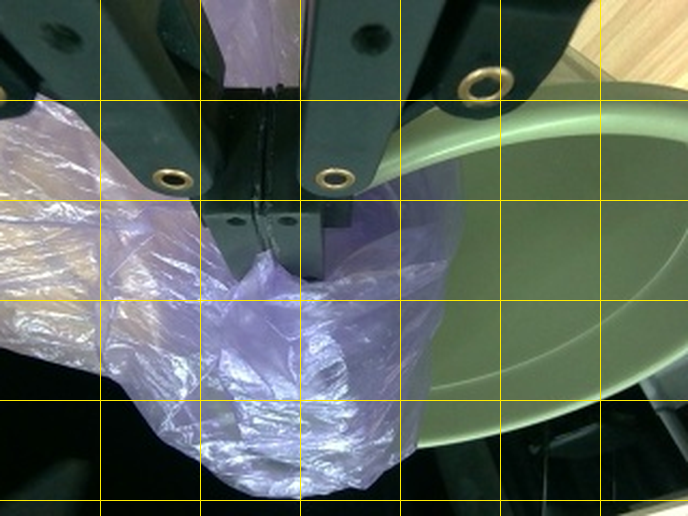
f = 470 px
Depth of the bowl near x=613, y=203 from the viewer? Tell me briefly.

Maybe 23 cm.

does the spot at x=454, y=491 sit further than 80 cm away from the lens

yep

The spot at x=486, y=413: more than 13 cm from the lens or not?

yep

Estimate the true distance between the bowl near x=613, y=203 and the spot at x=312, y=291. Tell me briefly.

Around 20 cm, point to point.

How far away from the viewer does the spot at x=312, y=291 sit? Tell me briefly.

10 cm, roughly.

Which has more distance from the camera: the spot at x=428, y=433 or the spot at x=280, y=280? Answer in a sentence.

The spot at x=428, y=433 sits farther back.

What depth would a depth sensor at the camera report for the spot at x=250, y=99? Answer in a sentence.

That's 8 cm.

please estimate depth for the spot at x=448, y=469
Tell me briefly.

Close to 137 cm.

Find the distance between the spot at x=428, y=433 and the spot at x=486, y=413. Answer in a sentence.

They're about 3 cm apart.

